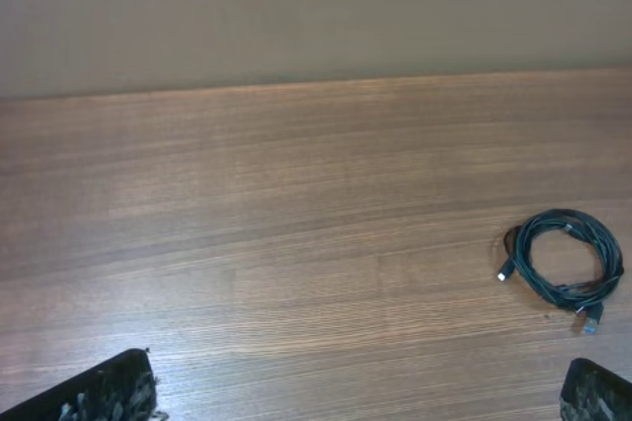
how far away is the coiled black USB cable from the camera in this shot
20.7 inches, roughly.

